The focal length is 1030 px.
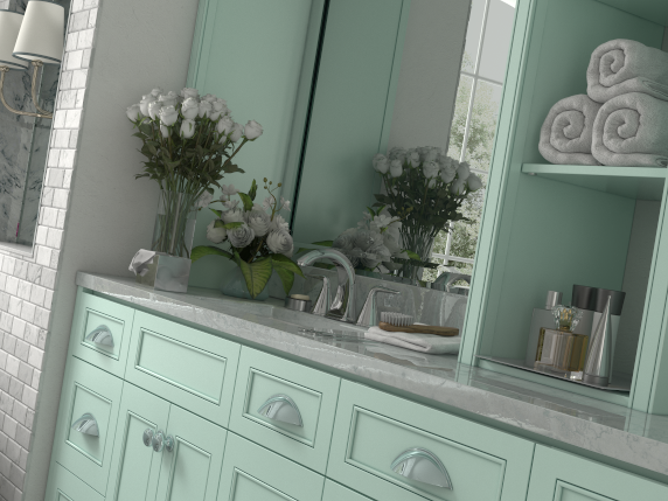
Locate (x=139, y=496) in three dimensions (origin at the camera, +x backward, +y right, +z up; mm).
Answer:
(-2836, -539, -685)

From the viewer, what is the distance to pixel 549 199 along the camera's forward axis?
2376 mm

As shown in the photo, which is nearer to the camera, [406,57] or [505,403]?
[505,403]

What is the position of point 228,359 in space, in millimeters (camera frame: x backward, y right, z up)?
(-2551, -262, -269)

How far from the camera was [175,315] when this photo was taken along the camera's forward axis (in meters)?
2.78

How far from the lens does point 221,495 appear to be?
2.50 m

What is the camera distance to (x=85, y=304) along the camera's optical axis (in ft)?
10.7

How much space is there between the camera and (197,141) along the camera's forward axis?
10.6 feet

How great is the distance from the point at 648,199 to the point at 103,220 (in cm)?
174

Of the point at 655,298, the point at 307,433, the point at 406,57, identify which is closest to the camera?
the point at 655,298

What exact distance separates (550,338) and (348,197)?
11285 millimetres

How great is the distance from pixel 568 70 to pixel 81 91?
5.44ft

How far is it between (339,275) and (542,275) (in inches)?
32.5

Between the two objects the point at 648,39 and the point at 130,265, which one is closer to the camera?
the point at 648,39

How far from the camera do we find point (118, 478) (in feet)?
9.65

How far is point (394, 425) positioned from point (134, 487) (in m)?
1.11

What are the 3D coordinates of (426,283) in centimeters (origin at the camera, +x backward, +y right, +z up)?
(-306, 27, -10)

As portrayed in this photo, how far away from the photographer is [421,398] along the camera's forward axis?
6.73 feet

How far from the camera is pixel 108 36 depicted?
334 centimetres

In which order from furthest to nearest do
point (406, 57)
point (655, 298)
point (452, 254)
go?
point (406, 57), point (452, 254), point (655, 298)

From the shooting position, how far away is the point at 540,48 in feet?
7.57

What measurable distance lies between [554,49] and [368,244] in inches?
44.7

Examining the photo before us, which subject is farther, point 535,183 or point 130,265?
point 130,265
